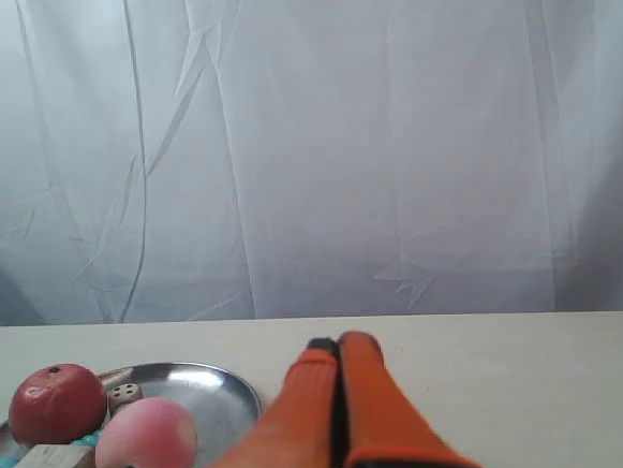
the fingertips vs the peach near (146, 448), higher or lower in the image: higher
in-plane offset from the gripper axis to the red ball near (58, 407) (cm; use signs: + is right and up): -25, -23
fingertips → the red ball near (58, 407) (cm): 45
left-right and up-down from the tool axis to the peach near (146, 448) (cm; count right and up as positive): -15, -22
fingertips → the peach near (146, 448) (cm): 35
